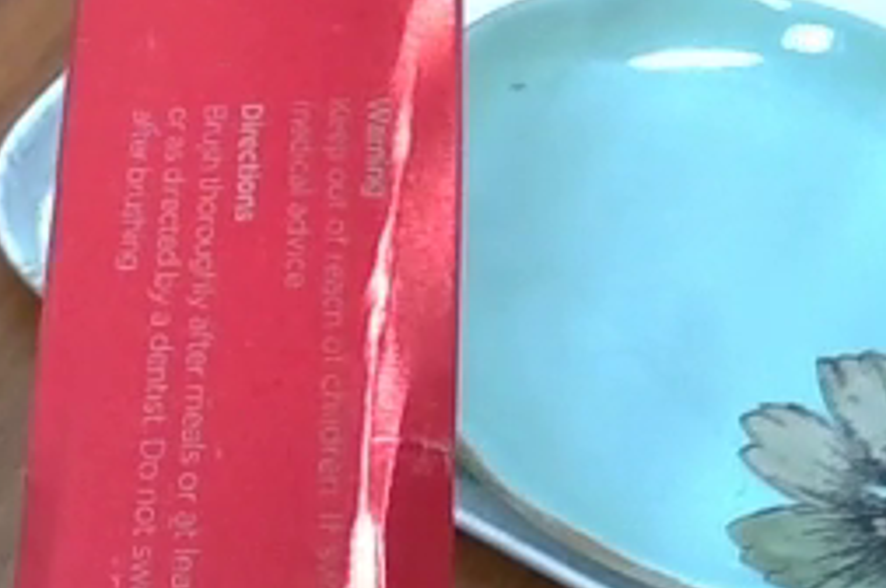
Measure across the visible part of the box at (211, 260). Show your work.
True size ≈ 3.7 cm
Endpoints: (50, 246), (458, 283)
Apparent size = √((458 − 50)² + (283 − 246)²) = 410 px
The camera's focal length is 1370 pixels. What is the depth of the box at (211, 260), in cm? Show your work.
Depth = focal length × true size ÷ apparent size = 1370 × 3.7 ÷ 410 = 12.4 cm
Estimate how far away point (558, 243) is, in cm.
36.0
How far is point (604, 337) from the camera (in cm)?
34.5
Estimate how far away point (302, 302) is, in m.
0.121
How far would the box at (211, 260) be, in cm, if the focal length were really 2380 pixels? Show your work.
Depth = focal length × true size ÷ apparent size = 2380 × 3.7 ÷ 410 = 21.5 cm
